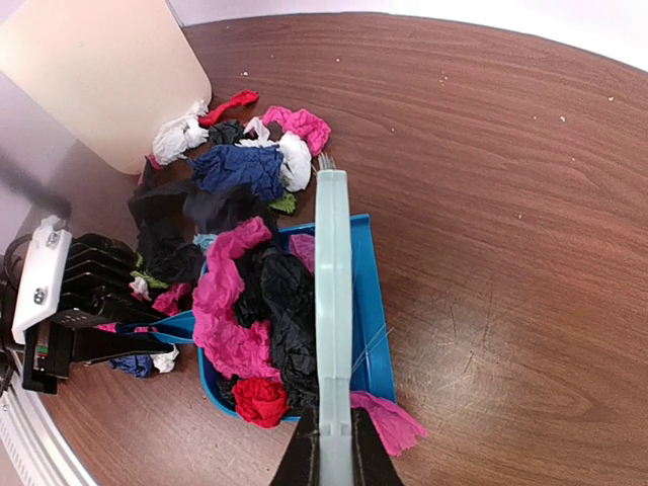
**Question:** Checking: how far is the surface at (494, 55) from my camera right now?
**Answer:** 34.3 cm.

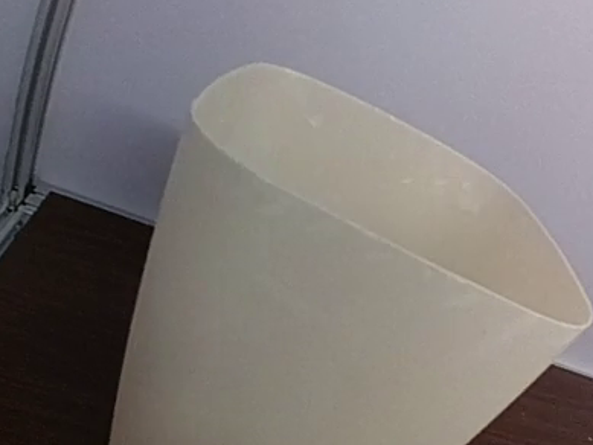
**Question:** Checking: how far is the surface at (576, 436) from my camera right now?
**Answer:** 58.7 cm.

